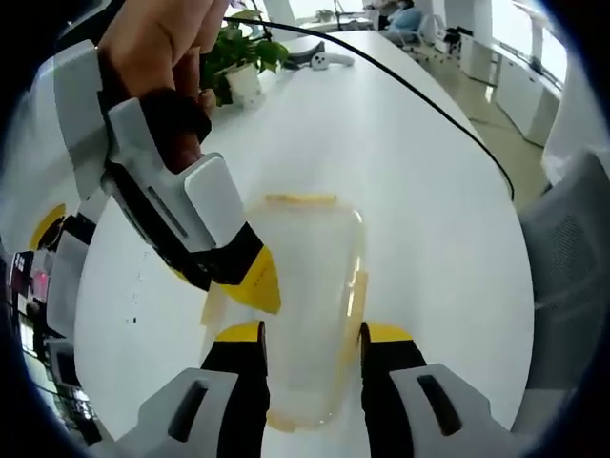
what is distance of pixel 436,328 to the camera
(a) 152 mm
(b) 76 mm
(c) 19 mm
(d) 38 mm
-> (a) 152 mm
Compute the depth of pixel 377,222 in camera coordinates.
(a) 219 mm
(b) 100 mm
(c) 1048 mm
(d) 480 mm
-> (a) 219 mm
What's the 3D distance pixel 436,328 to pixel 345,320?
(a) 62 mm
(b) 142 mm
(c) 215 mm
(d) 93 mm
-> (d) 93 mm
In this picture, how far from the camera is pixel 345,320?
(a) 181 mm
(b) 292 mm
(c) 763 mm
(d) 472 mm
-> (a) 181 mm
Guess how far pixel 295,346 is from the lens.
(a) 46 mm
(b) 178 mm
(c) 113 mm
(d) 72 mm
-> (b) 178 mm
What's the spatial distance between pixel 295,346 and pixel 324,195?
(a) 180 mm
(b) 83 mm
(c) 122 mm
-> (a) 180 mm
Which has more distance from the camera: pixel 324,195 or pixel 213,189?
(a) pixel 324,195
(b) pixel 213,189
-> (a) pixel 324,195
